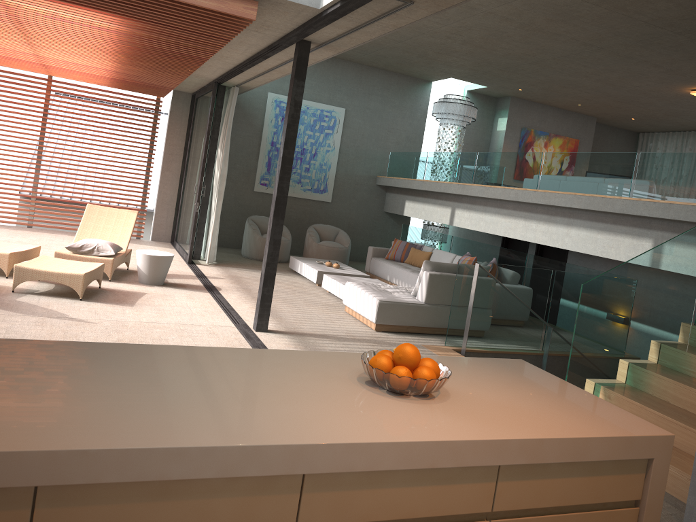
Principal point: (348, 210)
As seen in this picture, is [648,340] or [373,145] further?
[373,145]

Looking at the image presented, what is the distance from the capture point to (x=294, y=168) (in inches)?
499

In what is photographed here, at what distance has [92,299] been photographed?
639 cm

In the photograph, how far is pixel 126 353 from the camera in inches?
78.0

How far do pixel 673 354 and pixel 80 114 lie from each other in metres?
10.3

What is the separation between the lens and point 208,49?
6.25 meters

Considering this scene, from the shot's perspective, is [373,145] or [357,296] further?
[373,145]

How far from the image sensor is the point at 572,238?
8.20m

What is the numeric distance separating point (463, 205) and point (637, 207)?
3968 mm

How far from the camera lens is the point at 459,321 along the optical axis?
265 inches

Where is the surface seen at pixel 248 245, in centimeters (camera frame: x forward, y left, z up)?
(1120, 186, -64)

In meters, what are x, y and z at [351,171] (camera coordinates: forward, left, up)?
(13.20, -0.07, 0.86)

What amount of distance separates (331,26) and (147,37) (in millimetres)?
2058

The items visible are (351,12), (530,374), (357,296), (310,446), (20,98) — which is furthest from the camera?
(20,98)

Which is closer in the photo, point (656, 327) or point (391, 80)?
point (656, 327)

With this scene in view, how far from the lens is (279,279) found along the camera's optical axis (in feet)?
30.8

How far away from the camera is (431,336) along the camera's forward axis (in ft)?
23.1

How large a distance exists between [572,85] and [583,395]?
424 inches

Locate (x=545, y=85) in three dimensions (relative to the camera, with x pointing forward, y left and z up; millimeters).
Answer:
(12401, -4077, 2573)

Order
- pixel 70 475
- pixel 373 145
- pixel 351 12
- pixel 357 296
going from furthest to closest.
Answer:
pixel 373 145 → pixel 357 296 → pixel 351 12 → pixel 70 475

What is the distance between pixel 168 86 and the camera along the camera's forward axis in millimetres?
9732

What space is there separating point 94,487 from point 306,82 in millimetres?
11774

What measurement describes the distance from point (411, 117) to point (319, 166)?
2.49 meters
